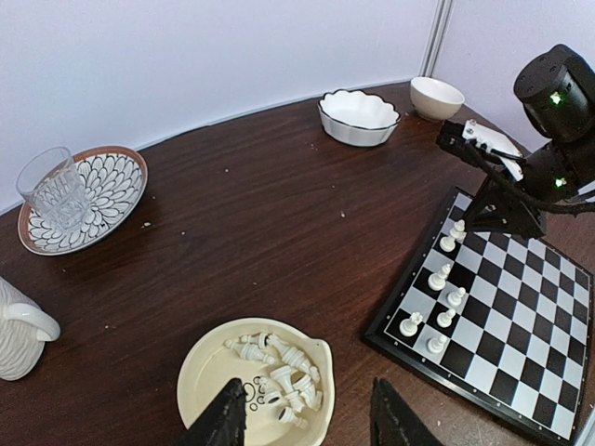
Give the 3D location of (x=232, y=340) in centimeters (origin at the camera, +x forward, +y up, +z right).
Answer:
(26.2, -9.7, -6.5)

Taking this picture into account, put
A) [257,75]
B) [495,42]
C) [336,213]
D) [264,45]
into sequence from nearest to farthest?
[336,213]
[264,45]
[257,75]
[495,42]

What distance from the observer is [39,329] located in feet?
0.723

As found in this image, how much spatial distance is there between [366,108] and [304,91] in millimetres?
152

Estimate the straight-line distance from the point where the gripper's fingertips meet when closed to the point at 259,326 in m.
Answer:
0.177

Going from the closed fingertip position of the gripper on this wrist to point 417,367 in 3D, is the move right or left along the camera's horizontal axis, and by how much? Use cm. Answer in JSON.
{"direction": "right", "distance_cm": 10.4}

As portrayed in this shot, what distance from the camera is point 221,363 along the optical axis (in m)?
0.254

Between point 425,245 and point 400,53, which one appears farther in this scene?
point 400,53

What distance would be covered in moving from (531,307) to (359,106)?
1.430 feet

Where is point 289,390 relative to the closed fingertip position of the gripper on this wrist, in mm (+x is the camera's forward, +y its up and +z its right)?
(147, -80, -15)

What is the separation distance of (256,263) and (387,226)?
171mm

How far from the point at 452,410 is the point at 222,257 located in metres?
0.292

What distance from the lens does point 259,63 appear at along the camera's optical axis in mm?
512

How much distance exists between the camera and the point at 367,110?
0.539m

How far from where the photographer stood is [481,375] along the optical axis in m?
0.253

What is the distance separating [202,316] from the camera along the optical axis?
297mm

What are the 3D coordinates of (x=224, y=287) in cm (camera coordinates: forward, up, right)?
(32.0, -5.9, -8.6)

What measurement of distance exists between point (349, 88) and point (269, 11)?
277 millimetres

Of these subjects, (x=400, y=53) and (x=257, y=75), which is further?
(x=400, y=53)

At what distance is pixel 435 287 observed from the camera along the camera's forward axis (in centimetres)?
31.2

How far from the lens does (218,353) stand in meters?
0.256

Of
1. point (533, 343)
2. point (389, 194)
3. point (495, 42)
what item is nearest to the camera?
point (533, 343)

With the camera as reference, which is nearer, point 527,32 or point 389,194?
point 389,194

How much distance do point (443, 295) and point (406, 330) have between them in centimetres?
6.8

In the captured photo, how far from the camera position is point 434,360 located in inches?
10.40

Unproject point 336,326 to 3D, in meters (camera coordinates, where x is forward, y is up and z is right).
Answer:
(0.301, -0.094, 0.030)

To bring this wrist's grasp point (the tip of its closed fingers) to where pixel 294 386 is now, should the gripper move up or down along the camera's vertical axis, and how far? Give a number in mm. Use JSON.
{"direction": "down", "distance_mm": 76}
